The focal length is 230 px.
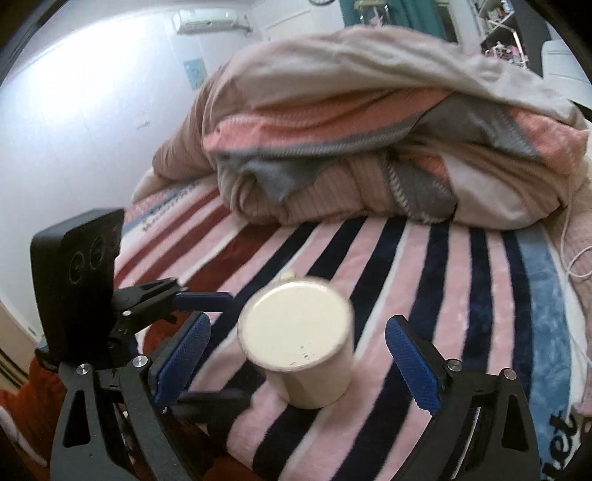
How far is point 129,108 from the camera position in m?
1.406

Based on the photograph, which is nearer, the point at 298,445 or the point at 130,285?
the point at 298,445

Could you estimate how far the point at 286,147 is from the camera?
0.320 metres

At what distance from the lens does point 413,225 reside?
1.062 ft

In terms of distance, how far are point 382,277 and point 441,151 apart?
0.210 meters

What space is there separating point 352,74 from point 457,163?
193 millimetres

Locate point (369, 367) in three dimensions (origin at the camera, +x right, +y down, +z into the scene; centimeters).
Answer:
(6.9, 10.7, 18.5)

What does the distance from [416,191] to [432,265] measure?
0.383 ft

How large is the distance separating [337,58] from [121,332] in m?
0.379

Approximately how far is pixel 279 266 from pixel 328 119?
24.0 cm

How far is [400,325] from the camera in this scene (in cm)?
9.5

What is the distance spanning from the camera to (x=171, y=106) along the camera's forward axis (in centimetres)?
178.2

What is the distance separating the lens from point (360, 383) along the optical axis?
0.573ft

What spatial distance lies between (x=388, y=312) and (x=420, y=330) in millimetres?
42

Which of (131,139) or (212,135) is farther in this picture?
(131,139)

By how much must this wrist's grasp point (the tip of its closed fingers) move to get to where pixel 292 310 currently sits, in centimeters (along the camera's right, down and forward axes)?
(-0.3, 0.3, 2.5)

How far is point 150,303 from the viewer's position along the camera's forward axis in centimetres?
15.3

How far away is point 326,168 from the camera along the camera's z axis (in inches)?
13.42

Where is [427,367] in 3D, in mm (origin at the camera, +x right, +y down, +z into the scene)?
(49, 42, 65)

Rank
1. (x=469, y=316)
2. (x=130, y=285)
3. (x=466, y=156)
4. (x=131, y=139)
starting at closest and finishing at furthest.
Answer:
(x=469, y=316) < (x=466, y=156) < (x=130, y=285) < (x=131, y=139)

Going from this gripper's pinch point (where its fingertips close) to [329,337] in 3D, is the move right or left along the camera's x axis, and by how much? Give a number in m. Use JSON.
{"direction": "right", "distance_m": 0.020}

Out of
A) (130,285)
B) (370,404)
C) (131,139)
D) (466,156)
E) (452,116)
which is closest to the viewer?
(370,404)

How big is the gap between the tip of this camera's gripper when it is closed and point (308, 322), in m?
0.018

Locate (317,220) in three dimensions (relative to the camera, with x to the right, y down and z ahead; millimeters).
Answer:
(37, -54, 388)

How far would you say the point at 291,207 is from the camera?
37.2cm

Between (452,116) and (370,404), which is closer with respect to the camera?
(370,404)

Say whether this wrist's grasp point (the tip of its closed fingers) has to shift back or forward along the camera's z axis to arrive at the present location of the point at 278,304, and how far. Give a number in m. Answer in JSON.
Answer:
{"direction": "forward", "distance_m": 0.032}
